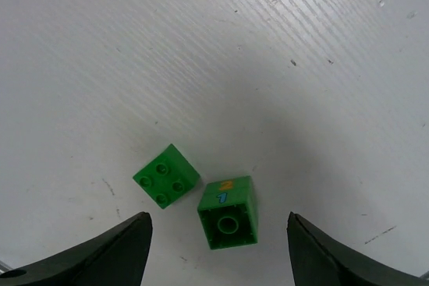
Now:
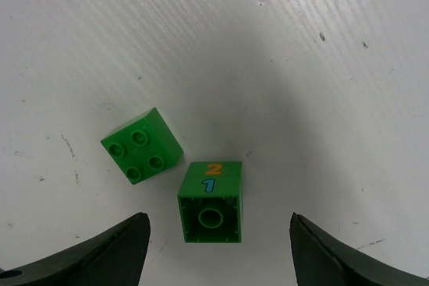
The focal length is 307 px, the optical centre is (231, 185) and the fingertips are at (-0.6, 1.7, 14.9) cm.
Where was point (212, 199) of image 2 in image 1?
[226, 208]
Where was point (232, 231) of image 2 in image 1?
[248, 234]
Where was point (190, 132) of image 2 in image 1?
[203, 159]
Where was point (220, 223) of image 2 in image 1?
[236, 228]
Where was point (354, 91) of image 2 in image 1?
[331, 100]
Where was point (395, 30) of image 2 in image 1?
[352, 45]
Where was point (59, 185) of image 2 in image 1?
[105, 221]
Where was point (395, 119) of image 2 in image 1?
[373, 116]
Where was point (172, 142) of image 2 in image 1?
[189, 168]
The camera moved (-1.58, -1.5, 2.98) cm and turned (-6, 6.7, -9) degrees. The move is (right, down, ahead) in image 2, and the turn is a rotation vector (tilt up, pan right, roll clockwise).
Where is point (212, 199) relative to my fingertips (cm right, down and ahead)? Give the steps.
Same point in image 1: (226, 208)
Lens distortion: small
With the camera's turn undone = (226, 208) rotated by (6, -6.7, 9) degrees = (189, 172)
Shift in y = 172 − 199 = -27 px
Pixels from centre = 172 − 185 = -13 px
Depth = (focal length × move down − pixels from centre × move ahead) ÷ shift = (307 × (-1.5) − (-13) × 2.98) ÷ (-27) = (-460.5 − (-38.74)) ÷ (-27) = -421.76 ÷ (-27) = 15.6 cm
Right of the camera = (x − centre x) × depth ÷ focal length = (212 − 231) × 15.6 ÷ 307 = -1.0 cm
Down from the camera = (y − centre y) × depth ÷ focal length = (199 − 185) × 15.6 ÷ 307 = 0.7 cm
Offset = (right, down, depth) − fingertips = (-1.0, 0.7, 15.6) − (-0.6, 1.7, 14.9) = (-0.4, -1.0, 0.7) cm
Is that point where the fingertips would close? maybe
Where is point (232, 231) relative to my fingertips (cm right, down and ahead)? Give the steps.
Same point in image 1: (248, 234)
Lens distortion: small
With the camera's turn undone = (248, 234) rotated by (6, -6.7, 9) degrees = (207, 201)
Shift in y = 201 − 231 = -30 px
Pixels from centre = 201 − 185 = 16 px
Depth = (focal length × move down − pixels from centre × move ahead) ÷ shift = (307 × (-1.5) − 16 × 2.98) ÷ (-30) = (-460.5 − 47.68) ÷ (-30) = -508.18 ÷ (-30) = 16.9 cm
Right of the camera = (x − centre x) × depth ÷ focal length = (232 − 231) × 16.9 ÷ 307 = 0.1 cm
Down from the camera = (y − centre y) × depth ÷ focal length = (231 − 185) × 16.9 ÷ 307 = 2.5 cm
Offset = (right, down, depth) − fingertips = (0.1, 2.5, 16.9) − (-0.6, 1.7, 14.9) = (0.7, 0.8, 2.0) cm
Is that point where the fingertips would close? no
